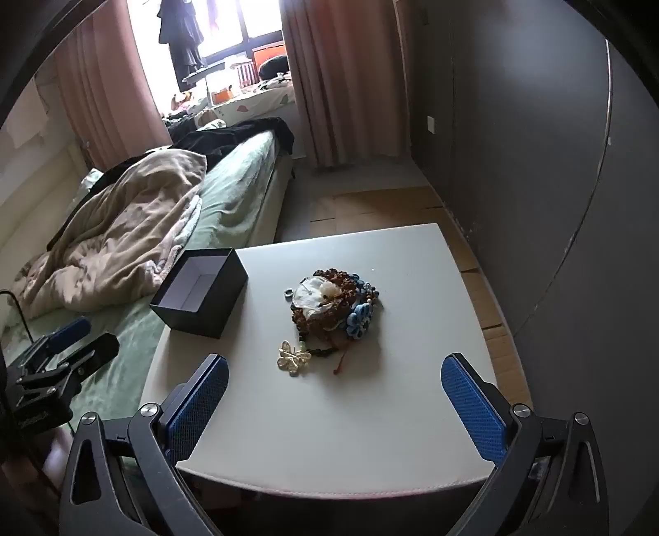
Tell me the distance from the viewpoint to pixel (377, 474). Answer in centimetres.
17.6 centimetres

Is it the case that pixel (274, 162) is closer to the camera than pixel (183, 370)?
no

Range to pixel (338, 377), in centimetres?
25.0 centimetres

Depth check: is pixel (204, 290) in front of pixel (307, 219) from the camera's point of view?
yes

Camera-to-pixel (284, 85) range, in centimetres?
123.3 centimetres

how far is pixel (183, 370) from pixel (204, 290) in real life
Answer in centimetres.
13.8 centimetres

